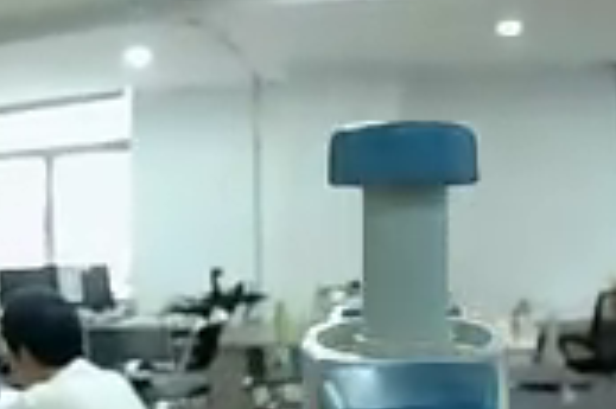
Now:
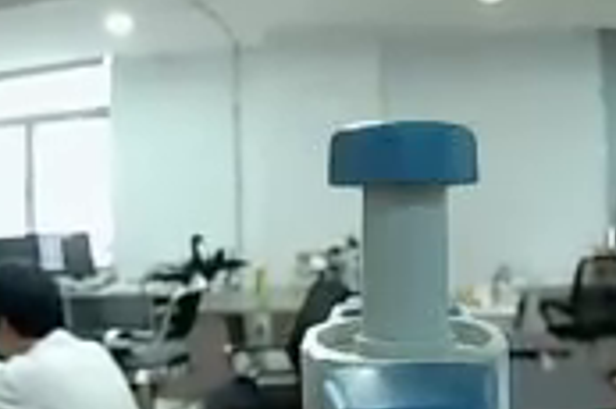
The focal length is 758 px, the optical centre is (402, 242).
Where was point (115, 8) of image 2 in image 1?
[136, 41]
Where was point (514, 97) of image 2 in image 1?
[533, 130]
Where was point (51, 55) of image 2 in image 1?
[72, 87]
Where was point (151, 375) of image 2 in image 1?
[171, 406]
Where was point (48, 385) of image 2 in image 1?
out of view
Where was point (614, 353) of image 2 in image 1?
out of view
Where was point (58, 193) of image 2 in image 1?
[77, 226]
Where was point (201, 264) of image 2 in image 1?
[220, 298]
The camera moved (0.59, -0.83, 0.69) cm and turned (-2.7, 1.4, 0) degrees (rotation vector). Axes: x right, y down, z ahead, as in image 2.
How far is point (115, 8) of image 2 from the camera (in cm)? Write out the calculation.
Same point in image 1: (136, 41)
Lens distortion: too large to triangulate
Depth ~ 420.2 cm
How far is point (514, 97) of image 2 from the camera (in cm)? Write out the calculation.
Same point in image 1: (533, 130)
Lens distortion: small
Without the rotation = (533, 130) rotated by (2.7, -1.4, 0) degrees = (515, 94)
Disparity in y = 94 - 97 = -3 px, too small to triangulate
Depth ~ 530.2 cm
